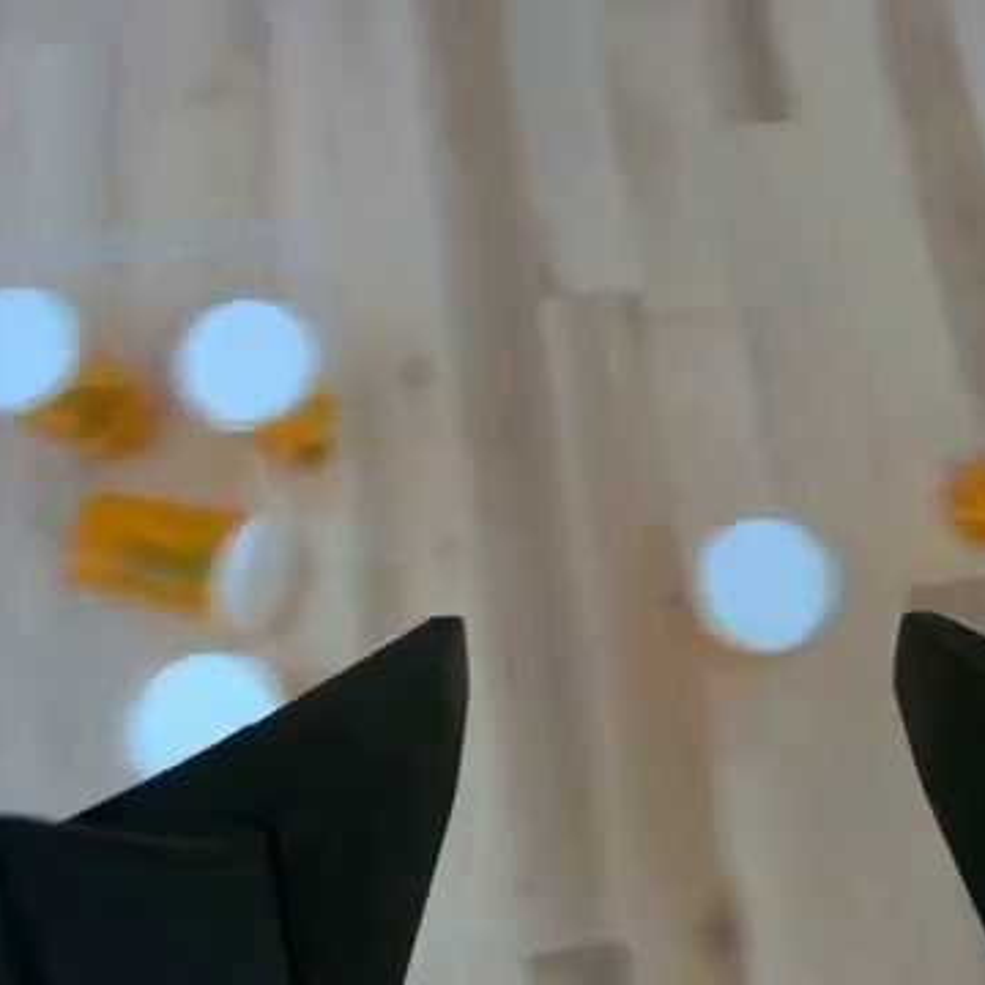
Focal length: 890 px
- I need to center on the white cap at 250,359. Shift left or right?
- Left
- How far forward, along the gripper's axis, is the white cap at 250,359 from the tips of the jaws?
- ~20.2 centimeters
